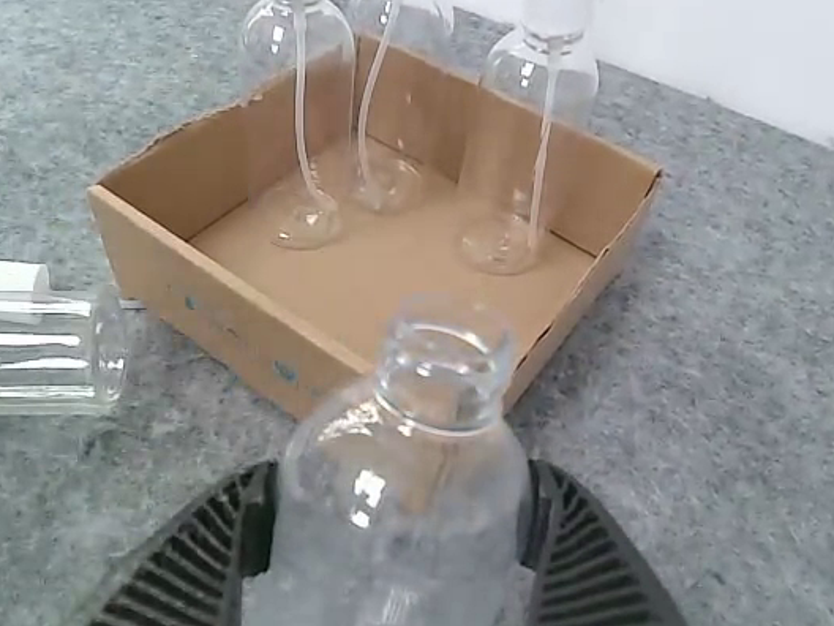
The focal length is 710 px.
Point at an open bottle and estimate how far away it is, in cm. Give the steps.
Position in the image: (398, 432)
Opposite edges: (279, 504), (516, 553)
Apparent span = √((516 - 279)² + (553 - 504)²) = 242 px
Actual span ≈ 4.1 cm
Distance = focal length · actual span / apparent span = 710 · 4.1 / 242 = 12.0 cm
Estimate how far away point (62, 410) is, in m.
0.26
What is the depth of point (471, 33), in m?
0.44
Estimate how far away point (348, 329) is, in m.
0.29
